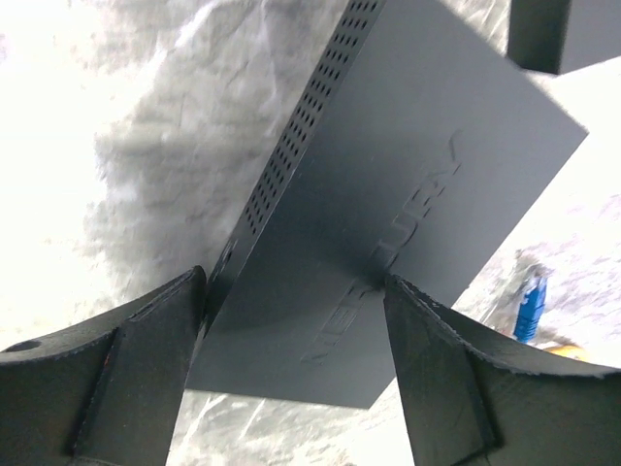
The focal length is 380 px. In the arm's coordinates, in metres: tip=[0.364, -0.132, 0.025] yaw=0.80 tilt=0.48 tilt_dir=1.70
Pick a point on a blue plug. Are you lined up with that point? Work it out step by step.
Blue plug: at (534, 303)
Spot straight below the gripper: (294, 280)
Error right in the image ≈ 0.140 m
Error up in the image ≈ -0.048 m
Image right, in the arm's axes = (cos(yaw), sin(yaw)) = (cos(0.80), sin(0.80)) = (0.697, 0.717)
Image up, in the arm's axes = (-sin(yaw), cos(yaw)) = (-0.717, 0.697)
Move = error right * image right + error up * image up = 0.140 * (0.697, 0.717) + (-0.048) * (-0.717, 0.697) = (0.132, 0.067) m
New position = tip + move = (0.364, -0.132) + (0.132, 0.067) = (0.496, -0.065) m
Distance to move = sqrt(0.132^2 + 0.067^2) = 0.148 m
Lined up (within 0.02 m)? 0.148 >= 0.02, so no
